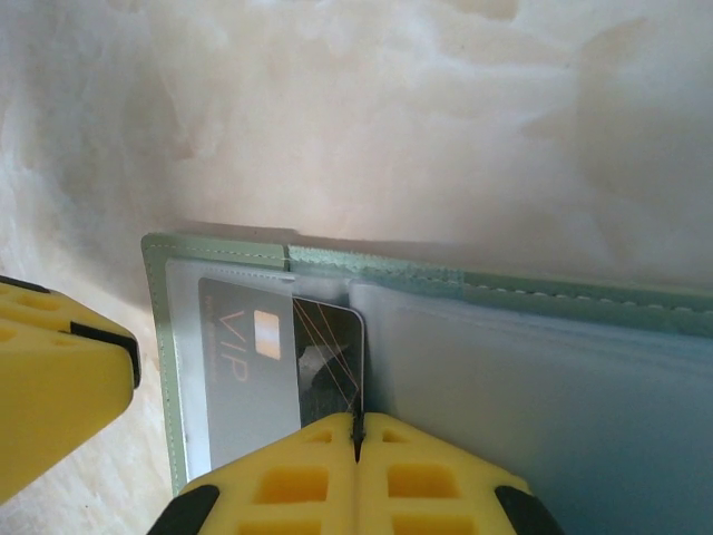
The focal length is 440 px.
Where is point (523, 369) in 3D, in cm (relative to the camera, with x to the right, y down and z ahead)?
(2.9, 1.7, 7.5)

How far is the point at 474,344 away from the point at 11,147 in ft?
0.710

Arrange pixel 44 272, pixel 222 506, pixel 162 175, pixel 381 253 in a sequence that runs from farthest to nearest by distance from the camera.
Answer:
pixel 44 272, pixel 162 175, pixel 381 253, pixel 222 506

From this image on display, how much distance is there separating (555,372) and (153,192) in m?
0.120

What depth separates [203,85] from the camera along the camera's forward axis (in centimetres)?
11.0

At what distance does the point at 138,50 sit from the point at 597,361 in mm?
137

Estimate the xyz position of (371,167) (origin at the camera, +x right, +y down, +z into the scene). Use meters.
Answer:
(0.003, -0.021, 0.087)

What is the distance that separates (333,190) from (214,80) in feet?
0.148

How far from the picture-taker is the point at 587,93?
6.3 cm

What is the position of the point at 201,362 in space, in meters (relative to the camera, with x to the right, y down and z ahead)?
(-0.048, 0.028, 0.134)

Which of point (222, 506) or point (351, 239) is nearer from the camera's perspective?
point (222, 506)

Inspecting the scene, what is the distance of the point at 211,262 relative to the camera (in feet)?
0.399

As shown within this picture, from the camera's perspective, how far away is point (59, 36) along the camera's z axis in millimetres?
147

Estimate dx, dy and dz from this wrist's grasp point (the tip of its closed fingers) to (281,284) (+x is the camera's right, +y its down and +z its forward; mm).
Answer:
(-19, -32, 13)

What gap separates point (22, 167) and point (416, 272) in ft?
0.631

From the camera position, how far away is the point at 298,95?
9.4cm

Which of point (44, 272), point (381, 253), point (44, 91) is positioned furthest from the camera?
point (44, 272)

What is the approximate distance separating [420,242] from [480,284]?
0.046 feet

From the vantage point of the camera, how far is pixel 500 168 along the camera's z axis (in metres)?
0.072

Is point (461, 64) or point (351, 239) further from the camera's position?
point (351, 239)

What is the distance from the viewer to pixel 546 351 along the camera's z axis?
72mm

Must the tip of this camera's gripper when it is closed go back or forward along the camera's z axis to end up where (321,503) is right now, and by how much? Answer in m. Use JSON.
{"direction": "back", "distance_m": 0.034}

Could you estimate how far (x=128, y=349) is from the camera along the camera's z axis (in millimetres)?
114

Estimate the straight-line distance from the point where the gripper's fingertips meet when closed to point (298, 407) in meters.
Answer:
0.023

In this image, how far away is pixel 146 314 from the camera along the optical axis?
151 mm

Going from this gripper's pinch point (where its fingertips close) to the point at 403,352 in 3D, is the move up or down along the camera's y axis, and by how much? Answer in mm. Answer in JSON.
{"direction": "up", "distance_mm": 19}

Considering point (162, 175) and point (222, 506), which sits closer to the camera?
point (222, 506)
